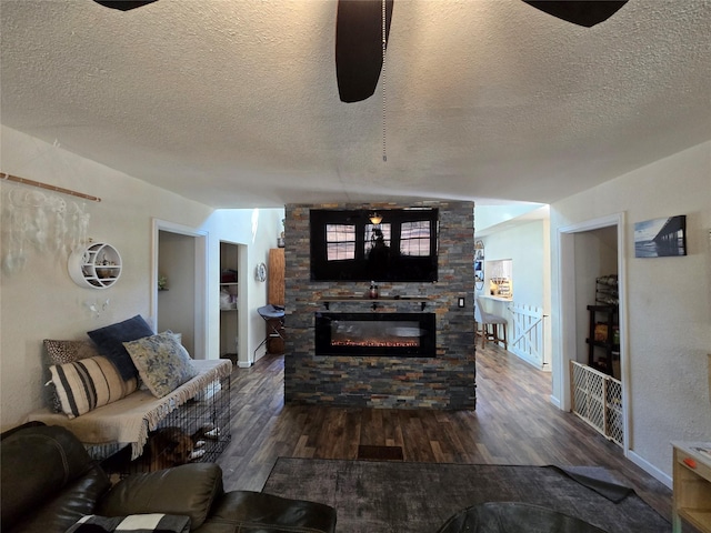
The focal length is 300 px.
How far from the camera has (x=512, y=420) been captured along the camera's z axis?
3.04 meters

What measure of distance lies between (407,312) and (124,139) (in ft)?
9.39

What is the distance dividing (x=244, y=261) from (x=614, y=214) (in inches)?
182

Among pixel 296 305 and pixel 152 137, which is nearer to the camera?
pixel 152 137

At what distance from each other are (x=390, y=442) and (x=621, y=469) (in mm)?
1769

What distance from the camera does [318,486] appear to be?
2076 mm

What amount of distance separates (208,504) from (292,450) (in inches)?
55.3

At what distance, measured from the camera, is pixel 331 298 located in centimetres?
345

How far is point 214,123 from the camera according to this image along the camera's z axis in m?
1.59

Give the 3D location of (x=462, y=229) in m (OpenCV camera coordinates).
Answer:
(1.22, -0.42, 3.39)

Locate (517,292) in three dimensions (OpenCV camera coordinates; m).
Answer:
(3.00, 0.48, 5.53)

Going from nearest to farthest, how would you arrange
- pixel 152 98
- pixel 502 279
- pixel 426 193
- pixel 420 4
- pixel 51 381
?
1. pixel 420 4
2. pixel 152 98
3. pixel 51 381
4. pixel 426 193
5. pixel 502 279

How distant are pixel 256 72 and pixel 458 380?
335cm

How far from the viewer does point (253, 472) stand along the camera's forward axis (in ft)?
7.34

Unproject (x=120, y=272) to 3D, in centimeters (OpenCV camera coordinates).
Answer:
(-184, 5, 233)

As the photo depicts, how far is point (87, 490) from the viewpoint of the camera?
49.1 inches

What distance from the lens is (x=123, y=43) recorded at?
104cm

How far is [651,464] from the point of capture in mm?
2217

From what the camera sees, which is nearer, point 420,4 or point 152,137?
point 420,4

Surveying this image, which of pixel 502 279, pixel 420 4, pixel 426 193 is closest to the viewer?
pixel 420 4

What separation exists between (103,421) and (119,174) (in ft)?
5.93

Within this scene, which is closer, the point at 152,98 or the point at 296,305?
the point at 152,98

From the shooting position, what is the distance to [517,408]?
3.31 metres
